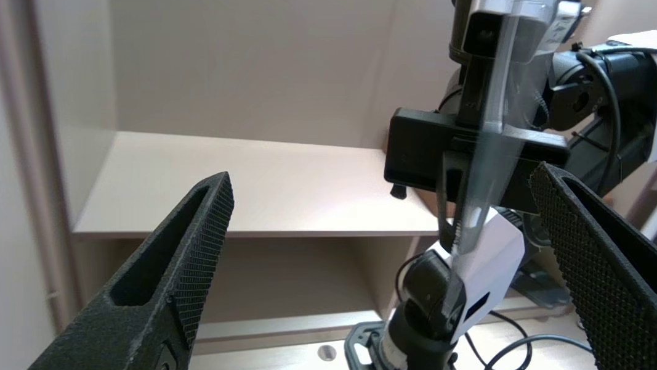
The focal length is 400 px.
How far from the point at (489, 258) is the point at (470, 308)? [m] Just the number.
0.063
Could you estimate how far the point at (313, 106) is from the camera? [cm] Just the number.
123.7
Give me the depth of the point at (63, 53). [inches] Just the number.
28.3
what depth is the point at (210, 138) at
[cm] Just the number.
121.1
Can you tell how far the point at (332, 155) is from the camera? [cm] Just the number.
126.9
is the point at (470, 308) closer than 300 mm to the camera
No.
